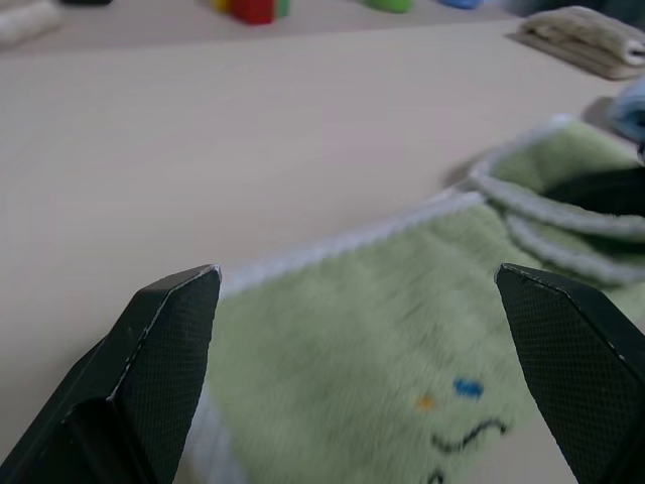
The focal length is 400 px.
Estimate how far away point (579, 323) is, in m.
0.069
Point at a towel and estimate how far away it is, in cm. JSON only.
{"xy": [353, 340], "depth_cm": 15.7}
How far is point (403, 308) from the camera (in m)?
0.172
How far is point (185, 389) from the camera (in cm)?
7.8
